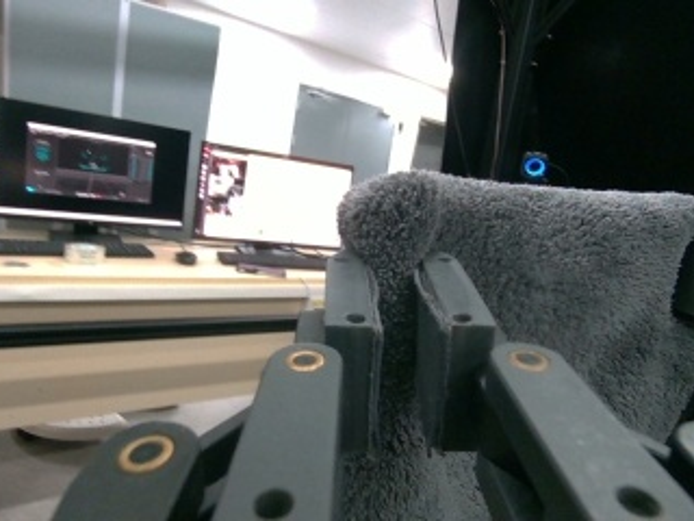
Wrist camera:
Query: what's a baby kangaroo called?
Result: A joey
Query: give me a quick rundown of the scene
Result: A dark grey two-jaw gripper is pinching the edge of a fluffy grey towel in the foreground. Behind it on the left is a light desk with two lit monitors, keyboards and a mouse. The right side of the background is mostly black, with a small glowing blue ring above the towel.
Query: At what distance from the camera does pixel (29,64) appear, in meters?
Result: 1.54
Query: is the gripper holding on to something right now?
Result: Yes, it has fabric pinched between its jaws.
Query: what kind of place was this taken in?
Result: An indoor office or lab workspace
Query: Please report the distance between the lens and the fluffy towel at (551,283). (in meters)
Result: 0.14
